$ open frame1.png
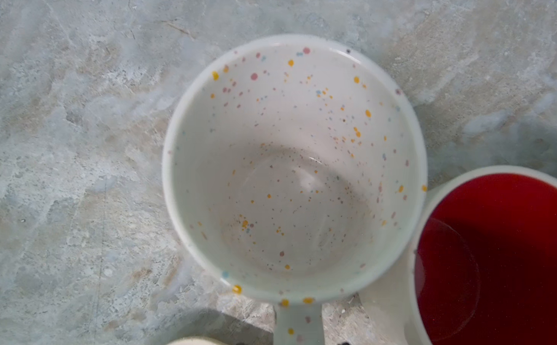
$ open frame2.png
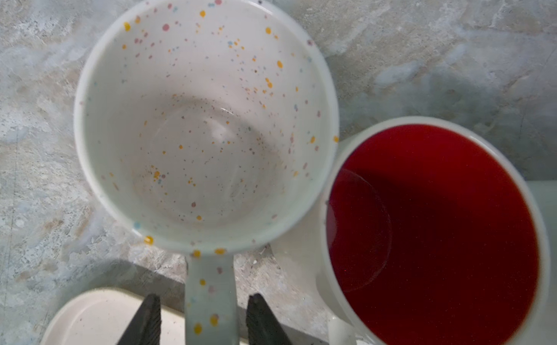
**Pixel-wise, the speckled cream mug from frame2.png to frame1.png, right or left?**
right

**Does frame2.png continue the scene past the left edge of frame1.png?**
no

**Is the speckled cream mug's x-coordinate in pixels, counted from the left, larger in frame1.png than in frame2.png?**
yes

